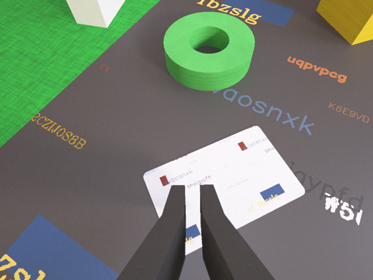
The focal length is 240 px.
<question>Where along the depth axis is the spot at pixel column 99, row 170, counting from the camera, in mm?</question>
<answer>around 157mm</answer>
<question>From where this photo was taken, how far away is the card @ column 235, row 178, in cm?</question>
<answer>around 15.0cm</answer>
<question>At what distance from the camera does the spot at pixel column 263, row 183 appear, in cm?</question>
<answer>around 14.8cm</answer>
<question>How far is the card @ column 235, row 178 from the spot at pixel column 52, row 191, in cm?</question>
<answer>around 11.4cm</answer>
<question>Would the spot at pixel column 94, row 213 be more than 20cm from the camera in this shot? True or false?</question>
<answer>false</answer>
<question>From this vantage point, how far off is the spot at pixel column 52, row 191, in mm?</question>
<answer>around 151mm</answer>
